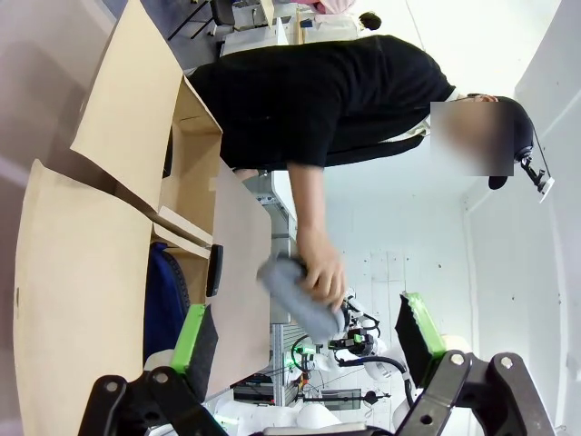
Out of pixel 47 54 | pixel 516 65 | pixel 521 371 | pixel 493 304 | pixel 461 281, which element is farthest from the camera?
pixel 461 281

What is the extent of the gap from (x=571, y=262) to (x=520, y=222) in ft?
2.272

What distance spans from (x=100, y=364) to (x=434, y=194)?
11.676ft

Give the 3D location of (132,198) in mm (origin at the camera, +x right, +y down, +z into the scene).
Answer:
(-219, -34, 423)

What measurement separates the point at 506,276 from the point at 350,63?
8.301 feet

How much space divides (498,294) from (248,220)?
2.529 metres

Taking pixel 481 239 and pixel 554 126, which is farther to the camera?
pixel 481 239

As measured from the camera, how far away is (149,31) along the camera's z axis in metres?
0.352

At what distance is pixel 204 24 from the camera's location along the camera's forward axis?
2159mm

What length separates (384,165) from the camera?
299.9 centimetres

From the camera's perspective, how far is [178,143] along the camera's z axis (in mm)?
632

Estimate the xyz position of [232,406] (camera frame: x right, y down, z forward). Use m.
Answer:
(-0.195, 0.623, 0.989)

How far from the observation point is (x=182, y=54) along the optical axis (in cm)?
204.7

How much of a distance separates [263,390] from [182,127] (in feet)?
7.327

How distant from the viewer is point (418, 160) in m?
2.831

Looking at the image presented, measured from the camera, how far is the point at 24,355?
179 mm

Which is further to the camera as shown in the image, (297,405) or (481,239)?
(481,239)

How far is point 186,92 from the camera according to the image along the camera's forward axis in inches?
20.85

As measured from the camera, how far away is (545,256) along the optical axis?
5.833ft

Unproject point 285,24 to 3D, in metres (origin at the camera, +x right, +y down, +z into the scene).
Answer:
(-0.041, -1.669, 2.438)

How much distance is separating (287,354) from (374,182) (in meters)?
2.010

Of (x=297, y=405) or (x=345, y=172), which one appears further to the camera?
(x=345, y=172)

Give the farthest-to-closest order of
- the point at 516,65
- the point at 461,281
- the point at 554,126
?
the point at 461,281 > the point at 516,65 > the point at 554,126
